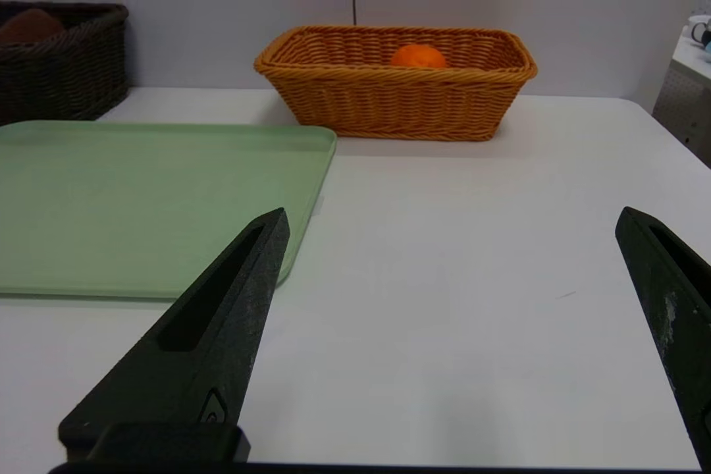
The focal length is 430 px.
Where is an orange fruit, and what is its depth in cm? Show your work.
Location: (415, 54)
Edges: (394, 54), (444, 56)
Apparent span = √((444 - 394)² + (56 - 54)²) = 50 px
True span ≈ 5.7 cm
Depth = focal length × true span / apparent span = 430 × 5.7 / 50 = 49.0 cm
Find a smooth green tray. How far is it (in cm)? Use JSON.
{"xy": [125, 199], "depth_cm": 37.7}
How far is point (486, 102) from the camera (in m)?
0.444
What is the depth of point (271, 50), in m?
0.466
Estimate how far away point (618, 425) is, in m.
0.222
